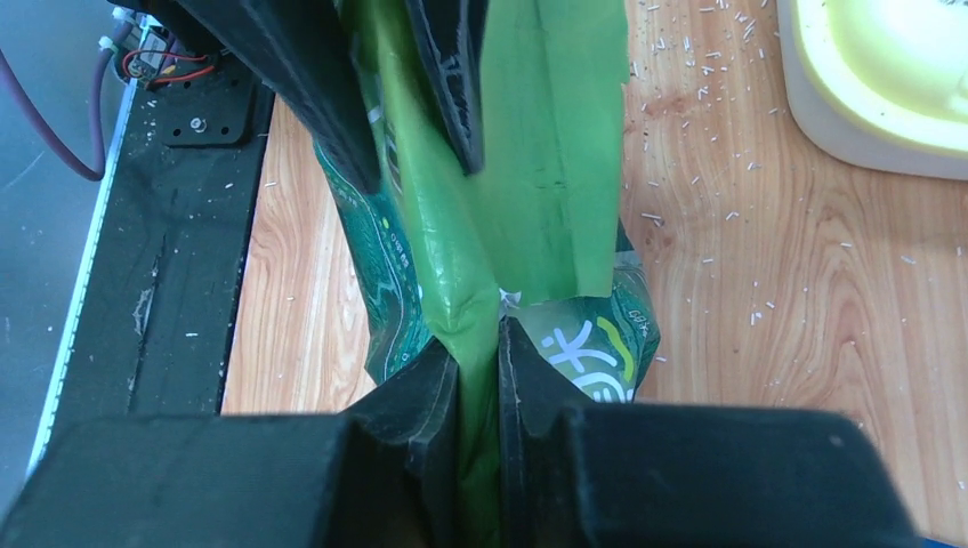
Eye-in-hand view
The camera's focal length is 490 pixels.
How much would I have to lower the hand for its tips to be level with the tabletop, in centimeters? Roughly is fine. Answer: 15 cm
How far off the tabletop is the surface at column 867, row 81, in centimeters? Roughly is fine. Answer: 8 cm
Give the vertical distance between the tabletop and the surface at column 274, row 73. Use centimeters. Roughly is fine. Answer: 22 cm
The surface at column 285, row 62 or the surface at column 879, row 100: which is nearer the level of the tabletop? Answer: the surface at column 879, row 100
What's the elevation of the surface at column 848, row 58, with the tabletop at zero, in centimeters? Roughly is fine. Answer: 8 cm
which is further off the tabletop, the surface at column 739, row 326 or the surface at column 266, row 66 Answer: the surface at column 266, row 66
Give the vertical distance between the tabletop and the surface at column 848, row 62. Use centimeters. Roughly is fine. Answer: 8 cm
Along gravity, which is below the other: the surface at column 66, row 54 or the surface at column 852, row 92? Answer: the surface at column 66, row 54
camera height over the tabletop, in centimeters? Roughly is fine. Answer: 30 cm
